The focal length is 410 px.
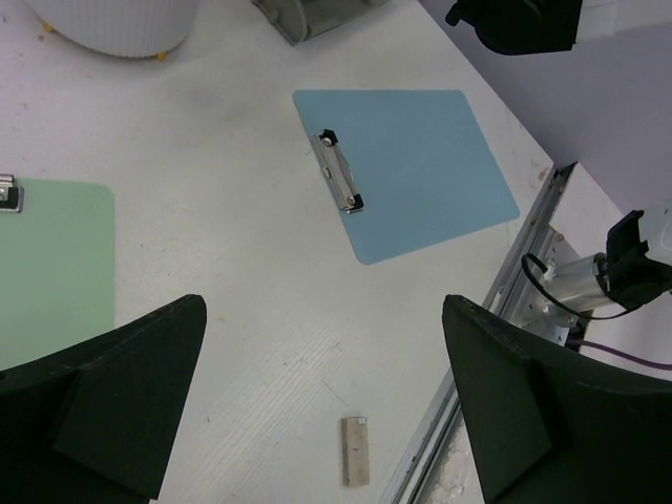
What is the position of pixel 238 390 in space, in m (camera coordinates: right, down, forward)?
(-0.081, 0.107, 0.330)

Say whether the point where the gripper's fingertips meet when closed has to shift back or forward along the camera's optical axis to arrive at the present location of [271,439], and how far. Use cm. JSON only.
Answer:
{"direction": "forward", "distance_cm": 18.0}

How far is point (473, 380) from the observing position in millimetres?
116

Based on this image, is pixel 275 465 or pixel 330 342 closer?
pixel 275 465

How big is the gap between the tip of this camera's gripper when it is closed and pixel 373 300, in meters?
0.278

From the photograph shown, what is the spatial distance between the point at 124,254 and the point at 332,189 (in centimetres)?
21.5

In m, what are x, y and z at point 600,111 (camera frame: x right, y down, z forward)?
(0.421, -0.235, 0.654)

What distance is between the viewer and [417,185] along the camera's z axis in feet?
1.684

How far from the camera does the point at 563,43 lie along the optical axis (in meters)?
0.270

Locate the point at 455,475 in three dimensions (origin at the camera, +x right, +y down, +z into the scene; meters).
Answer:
(0.113, 0.212, 0.396)

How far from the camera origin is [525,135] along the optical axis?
2.244ft

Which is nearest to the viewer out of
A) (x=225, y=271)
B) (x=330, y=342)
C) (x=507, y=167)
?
(x=225, y=271)

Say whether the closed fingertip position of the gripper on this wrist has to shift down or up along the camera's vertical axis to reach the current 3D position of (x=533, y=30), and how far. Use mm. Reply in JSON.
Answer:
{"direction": "up", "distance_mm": 165}

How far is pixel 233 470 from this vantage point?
30.9 centimetres

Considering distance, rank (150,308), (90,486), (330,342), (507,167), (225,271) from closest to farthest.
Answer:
(90,486)
(150,308)
(225,271)
(330,342)
(507,167)

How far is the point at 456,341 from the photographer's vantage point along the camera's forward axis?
132 millimetres

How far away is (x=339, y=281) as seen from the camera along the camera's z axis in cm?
41.1

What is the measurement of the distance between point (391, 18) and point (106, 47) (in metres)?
0.419

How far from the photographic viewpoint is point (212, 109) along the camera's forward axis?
404mm

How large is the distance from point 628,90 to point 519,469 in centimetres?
72.9

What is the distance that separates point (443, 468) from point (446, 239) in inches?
10.04

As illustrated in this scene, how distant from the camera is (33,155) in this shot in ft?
1.024

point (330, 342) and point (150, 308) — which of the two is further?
point (330, 342)

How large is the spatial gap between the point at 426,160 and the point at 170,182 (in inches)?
12.72

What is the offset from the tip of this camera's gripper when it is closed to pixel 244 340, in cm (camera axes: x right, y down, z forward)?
(-7.4, 5.4, 19.6)

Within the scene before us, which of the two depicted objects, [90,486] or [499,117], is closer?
[90,486]

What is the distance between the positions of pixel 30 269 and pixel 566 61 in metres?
0.739
